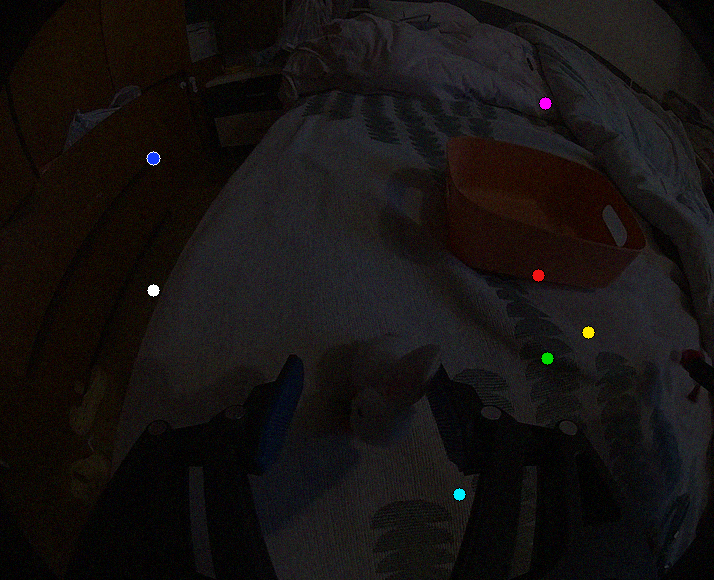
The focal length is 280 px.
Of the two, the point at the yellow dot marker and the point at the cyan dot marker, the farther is the point at the yellow dot marker.
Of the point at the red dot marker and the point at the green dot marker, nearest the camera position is the point at the green dot marker.
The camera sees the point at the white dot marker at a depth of 70 cm.
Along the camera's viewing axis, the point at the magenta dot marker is 47 cm out.
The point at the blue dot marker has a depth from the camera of 62 cm.
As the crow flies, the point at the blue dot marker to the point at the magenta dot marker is 115 cm.
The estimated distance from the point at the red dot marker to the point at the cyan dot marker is 18 cm.
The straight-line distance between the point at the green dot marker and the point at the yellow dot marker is 6 cm.
